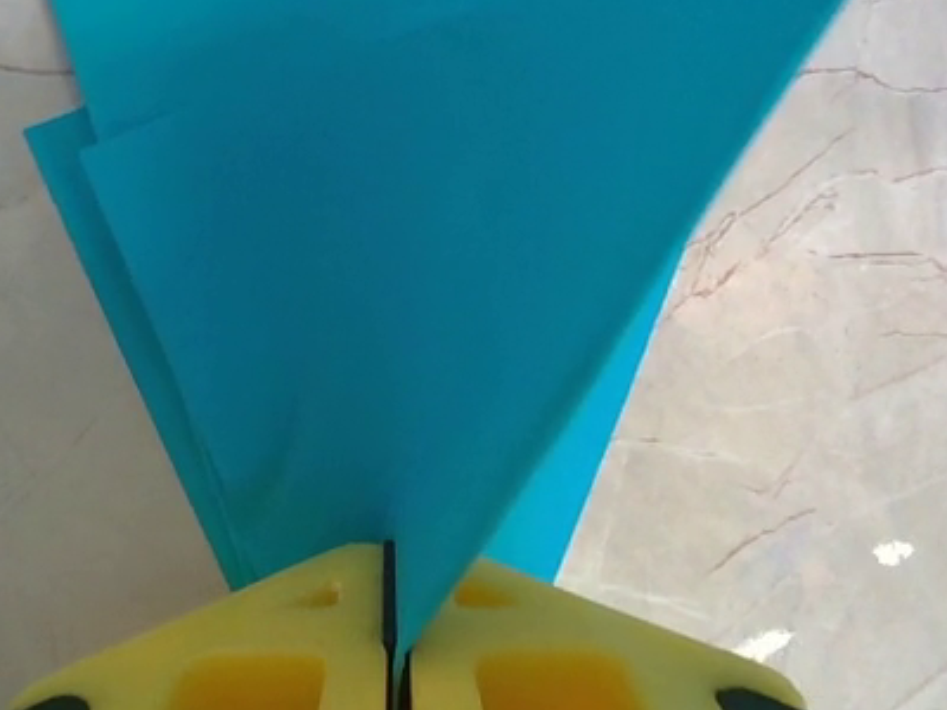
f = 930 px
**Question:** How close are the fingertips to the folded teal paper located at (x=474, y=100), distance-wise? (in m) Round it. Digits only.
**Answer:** 0.05

